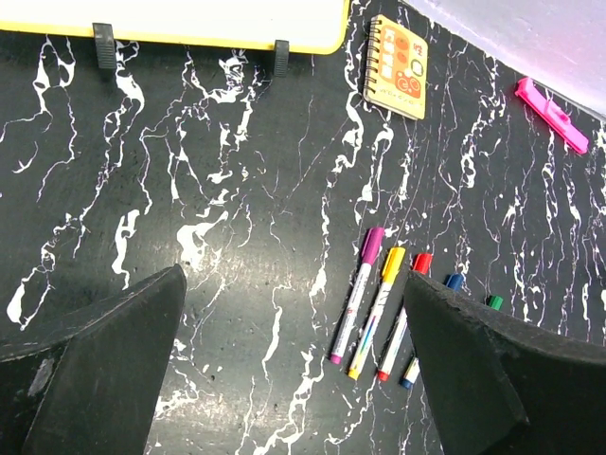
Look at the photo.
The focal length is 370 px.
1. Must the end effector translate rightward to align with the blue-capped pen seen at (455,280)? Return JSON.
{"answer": true}
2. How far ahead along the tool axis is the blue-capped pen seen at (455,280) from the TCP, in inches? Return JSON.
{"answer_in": 5.8}
